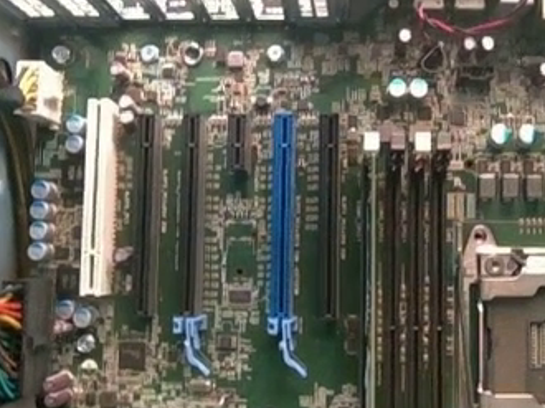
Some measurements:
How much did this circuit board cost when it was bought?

Can't tell from the photo.

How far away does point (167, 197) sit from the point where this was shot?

0.303 meters.

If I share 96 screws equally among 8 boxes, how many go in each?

Each box gets 12 screws.

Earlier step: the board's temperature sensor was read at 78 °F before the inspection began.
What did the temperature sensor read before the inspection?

78 °F

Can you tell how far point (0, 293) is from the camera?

0.278 meters.

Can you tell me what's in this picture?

It shows a green computer motherboard with a row of long expansion slots, small round capacitors, some colored wires and part of a metal processor socket.

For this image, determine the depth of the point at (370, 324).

0.261 meters.

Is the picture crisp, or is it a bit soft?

It's a bit soft, so the tiny components and printed text are hard to make out.

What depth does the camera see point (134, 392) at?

0.298 meters.

